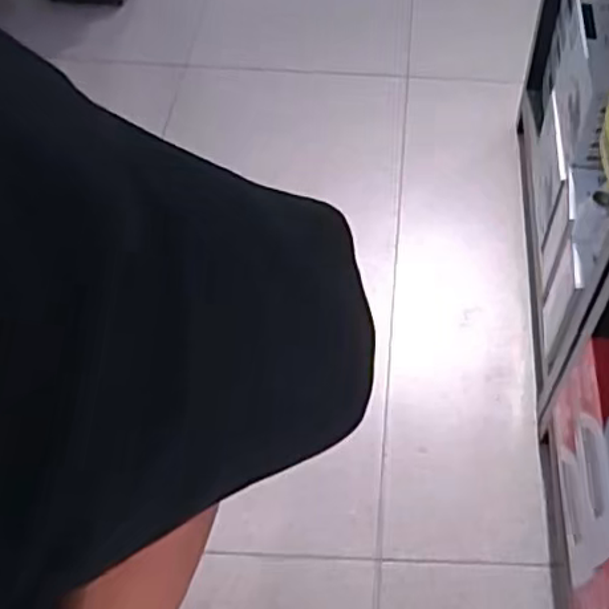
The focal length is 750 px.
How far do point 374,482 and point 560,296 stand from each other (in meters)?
0.471

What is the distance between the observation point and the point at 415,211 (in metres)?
1.791

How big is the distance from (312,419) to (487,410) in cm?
122.1

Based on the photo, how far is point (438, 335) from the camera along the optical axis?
155.5 cm

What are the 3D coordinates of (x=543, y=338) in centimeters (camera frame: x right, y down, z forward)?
(43.2, 6.3, 132.7)

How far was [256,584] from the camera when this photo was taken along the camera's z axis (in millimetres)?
1361

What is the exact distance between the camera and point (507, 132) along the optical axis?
180.1 cm

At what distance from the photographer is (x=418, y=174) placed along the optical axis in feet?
6.087

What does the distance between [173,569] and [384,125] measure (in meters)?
1.501

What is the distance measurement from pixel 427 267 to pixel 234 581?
717 mm

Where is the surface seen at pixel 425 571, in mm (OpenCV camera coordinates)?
(212, 441, 1334)

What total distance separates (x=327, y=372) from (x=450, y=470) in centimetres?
118.8

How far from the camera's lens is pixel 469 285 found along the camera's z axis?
1608 mm

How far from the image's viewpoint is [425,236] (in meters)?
1.721

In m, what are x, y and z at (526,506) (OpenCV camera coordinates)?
(0.400, 0.355, 1.363)

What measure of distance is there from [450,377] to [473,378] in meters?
0.045

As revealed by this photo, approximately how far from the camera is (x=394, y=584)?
133.2 centimetres

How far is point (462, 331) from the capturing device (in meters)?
1.548
